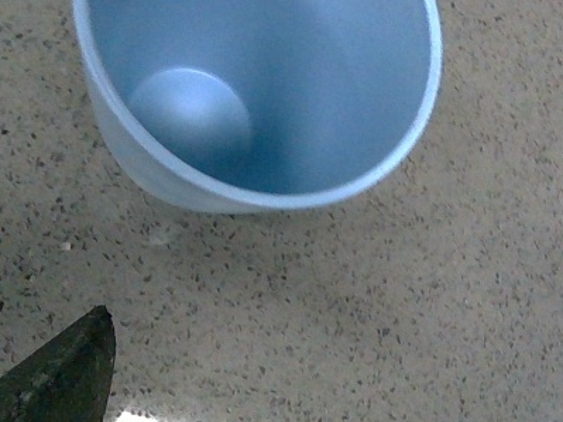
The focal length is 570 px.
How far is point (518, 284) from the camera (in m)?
0.262
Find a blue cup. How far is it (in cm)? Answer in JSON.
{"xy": [257, 21], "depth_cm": 17.6}
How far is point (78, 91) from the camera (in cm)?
19.9
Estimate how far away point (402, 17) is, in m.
0.133
